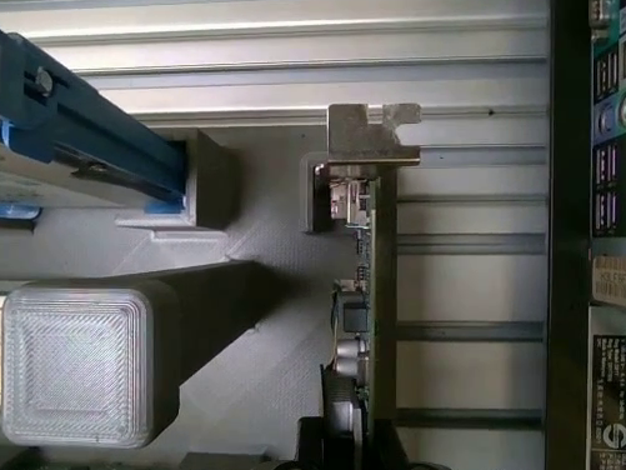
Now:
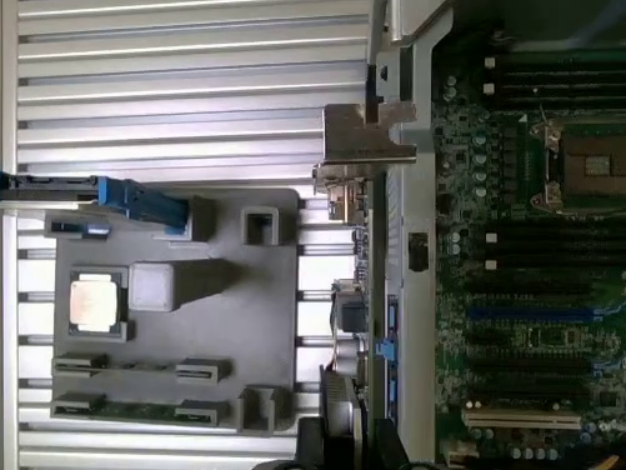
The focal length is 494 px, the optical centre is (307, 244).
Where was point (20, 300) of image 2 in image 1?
out of view
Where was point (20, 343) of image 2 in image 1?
out of view
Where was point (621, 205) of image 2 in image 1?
out of view
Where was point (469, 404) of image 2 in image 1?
out of view
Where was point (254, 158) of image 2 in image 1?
[311, 69]
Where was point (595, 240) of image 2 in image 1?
out of view
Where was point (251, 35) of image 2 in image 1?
out of view
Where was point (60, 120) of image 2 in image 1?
out of view
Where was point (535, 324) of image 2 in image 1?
out of view
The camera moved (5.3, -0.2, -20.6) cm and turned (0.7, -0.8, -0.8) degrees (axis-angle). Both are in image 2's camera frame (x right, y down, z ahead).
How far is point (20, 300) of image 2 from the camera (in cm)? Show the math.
Match in image 1: out of view, so can't triangulate
Estimated depth ≈ 45.3 cm
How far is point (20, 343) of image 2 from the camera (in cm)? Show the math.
Match in image 1: out of view, so can't triangulate
Estimated depth ≈ 45.3 cm
